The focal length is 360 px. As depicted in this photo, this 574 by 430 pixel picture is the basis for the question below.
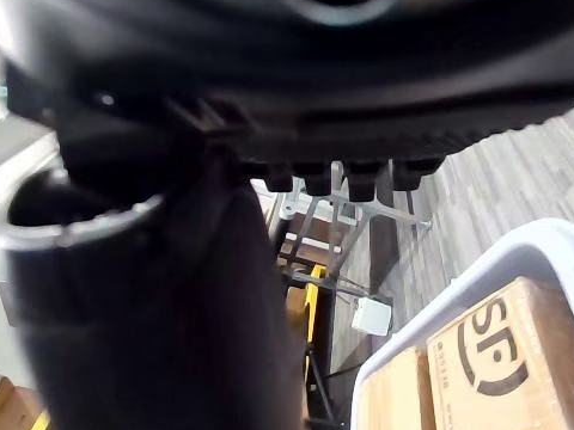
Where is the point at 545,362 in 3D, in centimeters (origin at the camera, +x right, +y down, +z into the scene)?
(17.2, 9.9, 22.8)

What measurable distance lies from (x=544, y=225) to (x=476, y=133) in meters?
0.27

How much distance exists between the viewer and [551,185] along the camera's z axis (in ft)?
3.04

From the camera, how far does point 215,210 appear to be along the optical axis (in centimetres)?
5.9

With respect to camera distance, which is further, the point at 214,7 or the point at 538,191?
the point at 538,191

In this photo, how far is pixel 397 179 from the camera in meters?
0.12

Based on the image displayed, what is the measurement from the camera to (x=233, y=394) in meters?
0.06

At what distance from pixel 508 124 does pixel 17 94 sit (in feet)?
0.26

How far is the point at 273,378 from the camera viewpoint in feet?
0.23

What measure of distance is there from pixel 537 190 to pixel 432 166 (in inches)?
42.73

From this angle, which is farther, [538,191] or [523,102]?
[538,191]

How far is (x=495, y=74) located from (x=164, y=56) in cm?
4.6

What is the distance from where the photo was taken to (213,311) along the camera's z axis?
5.8 cm

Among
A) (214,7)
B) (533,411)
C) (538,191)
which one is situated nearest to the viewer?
(214,7)

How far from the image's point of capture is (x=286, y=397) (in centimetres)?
7.6

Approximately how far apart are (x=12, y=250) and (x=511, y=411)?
0.993 ft

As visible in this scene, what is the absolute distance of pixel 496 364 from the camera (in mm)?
263

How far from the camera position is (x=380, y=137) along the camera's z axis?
63 millimetres

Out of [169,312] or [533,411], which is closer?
[169,312]

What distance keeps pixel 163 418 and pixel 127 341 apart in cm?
1.5

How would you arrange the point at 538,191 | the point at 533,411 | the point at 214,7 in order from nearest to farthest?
the point at 214,7, the point at 533,411, the point at 538,191

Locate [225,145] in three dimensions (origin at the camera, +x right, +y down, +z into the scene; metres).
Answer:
(-0.010, -0.012, 0.063)

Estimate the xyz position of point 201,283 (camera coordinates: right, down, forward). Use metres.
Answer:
(-0.013, 0.011, 0.056)
